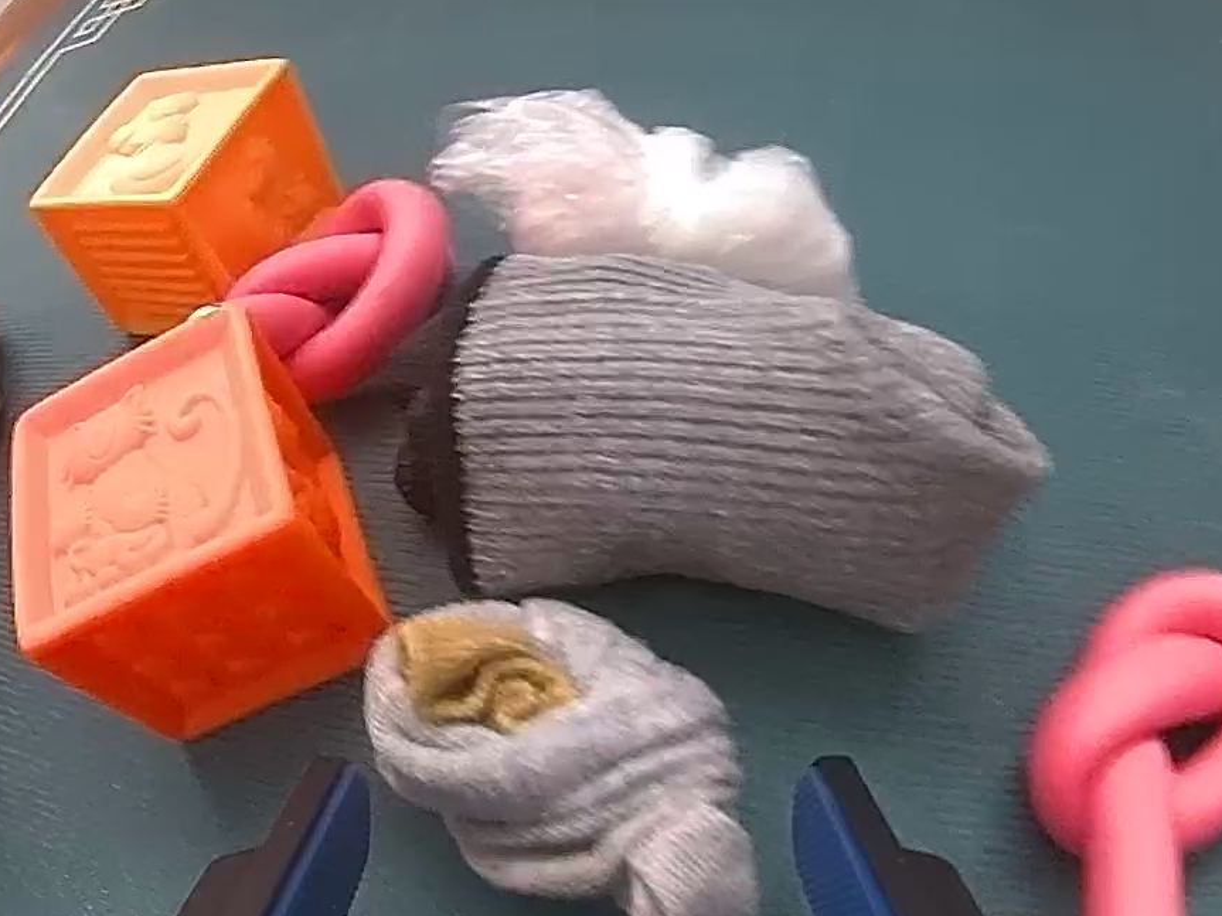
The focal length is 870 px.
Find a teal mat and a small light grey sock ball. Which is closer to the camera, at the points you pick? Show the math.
Teal mat: pixel (1093, 152), depth ~ 20.7 cm
Small light grey sock ball: pixel (562, 746), depth ~ 11.7 cm
Comparison: 11.7 < 20.7
Closer: small light grey sock ball
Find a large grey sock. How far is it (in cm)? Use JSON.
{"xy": [711, 435], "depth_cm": 12.6}
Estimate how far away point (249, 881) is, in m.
0.09
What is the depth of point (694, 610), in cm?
16.2
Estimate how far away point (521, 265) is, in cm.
14.7
